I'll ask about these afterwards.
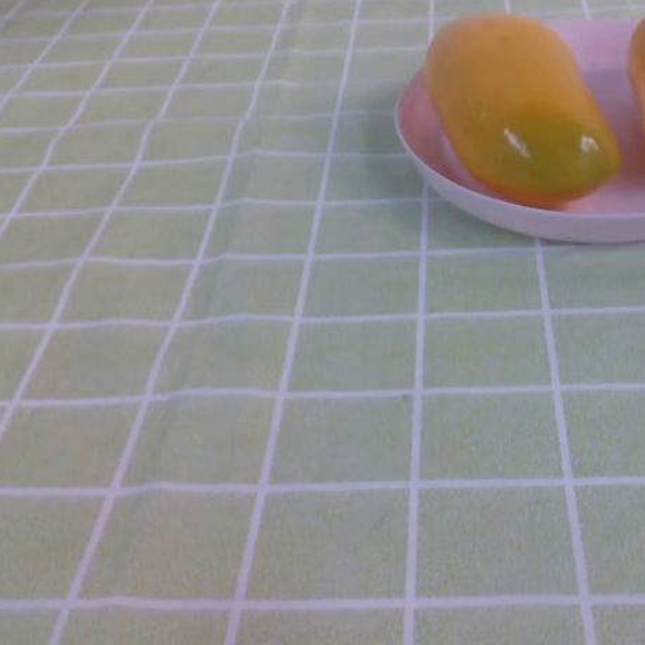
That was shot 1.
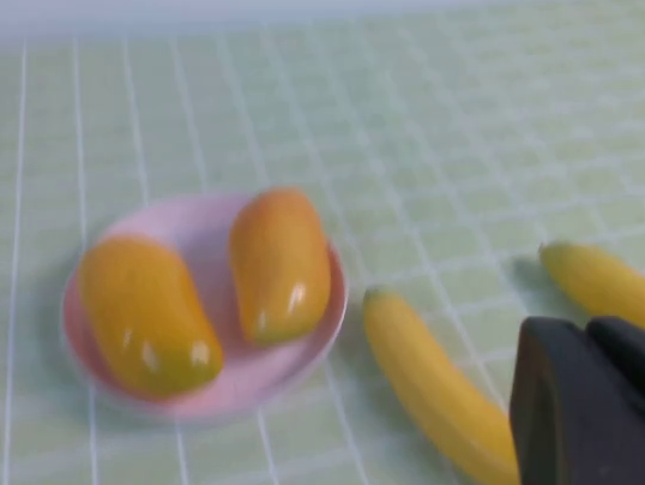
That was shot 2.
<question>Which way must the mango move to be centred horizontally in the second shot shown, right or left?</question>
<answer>Right</answer>
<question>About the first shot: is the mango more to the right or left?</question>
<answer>Right</answer>
